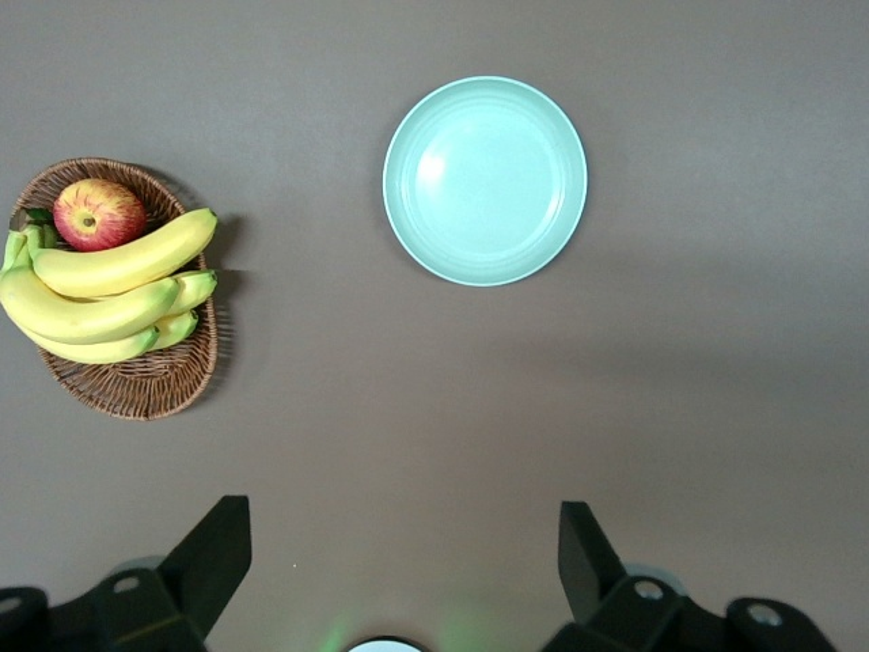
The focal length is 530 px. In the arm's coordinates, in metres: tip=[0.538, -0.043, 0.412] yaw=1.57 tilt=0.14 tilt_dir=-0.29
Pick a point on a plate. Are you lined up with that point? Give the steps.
Plate: pixel (484, 169)
Spot straight below the gripper: (443, 305)
Gap right in the image ≈ 0.044 m
Gap up in the image ≈ 0.140 m
Image right, in the arm's axes = (cos(yaw), sin(yaw)) = (cos(1.57), sin(1.57)) = (0.001, 1.000)
Image up, in the arm's axes = (-sin(yaw), cos(yaw)) = (-1.000, 0.001)
Move = gap right · image right + gap up · image up = 0.044 · (0.001, 1.000) + 0.140 · (-1.000, 0.001) = (-0.140, 0.044) m
Goal = tip + move = (0.538, -0.043) + (-0.140, 0.044) = (0.398, 0.001) m
Distance to move = √((-0.140)² + 0.044²) = 0.147 m
Lined up (within 0.02 m)? 0.147 ≥ 0.02, so no
